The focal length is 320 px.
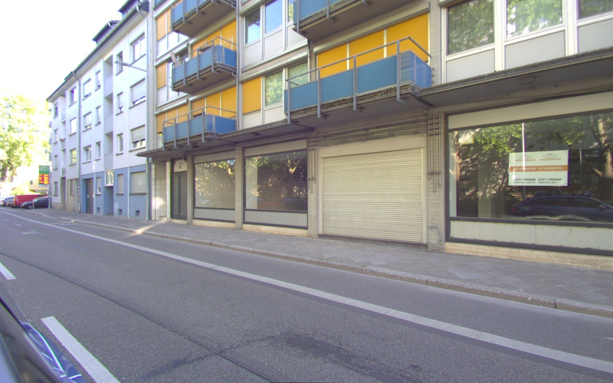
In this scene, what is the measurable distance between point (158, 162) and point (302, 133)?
452 inches

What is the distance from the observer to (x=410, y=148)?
27.7 ft

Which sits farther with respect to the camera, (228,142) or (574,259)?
(228,142)

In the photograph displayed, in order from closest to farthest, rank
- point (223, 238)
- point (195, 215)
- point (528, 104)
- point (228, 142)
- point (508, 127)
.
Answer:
point (528, 104), point (508, 127), point (223, 238), point (228, 142), point (195, 215)

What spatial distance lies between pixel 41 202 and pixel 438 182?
2109 inches

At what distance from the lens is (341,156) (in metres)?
9.90

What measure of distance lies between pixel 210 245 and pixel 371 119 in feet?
20.7

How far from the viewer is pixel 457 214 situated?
324 inches

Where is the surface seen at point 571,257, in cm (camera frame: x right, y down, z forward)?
(533, 129, 629)

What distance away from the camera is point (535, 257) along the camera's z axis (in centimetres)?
660

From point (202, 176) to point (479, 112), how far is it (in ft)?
41.9

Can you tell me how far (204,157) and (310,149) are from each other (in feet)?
22.1

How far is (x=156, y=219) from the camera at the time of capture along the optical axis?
18.5 metres

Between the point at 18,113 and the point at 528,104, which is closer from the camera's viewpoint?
the point at 528,104

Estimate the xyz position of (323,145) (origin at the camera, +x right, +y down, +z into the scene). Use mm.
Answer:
(702, -1433, 10387)

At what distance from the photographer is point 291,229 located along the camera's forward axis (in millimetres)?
11293

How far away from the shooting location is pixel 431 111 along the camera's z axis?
26.2 feet

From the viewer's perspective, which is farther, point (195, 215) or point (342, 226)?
point (195, 215)

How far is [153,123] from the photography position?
18.6 metres

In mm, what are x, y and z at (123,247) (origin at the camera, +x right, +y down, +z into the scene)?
(-5562, 1732, 9958)

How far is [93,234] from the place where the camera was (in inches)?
550

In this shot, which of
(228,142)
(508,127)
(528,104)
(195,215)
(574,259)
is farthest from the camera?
(195,215)

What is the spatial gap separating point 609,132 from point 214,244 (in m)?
11.4
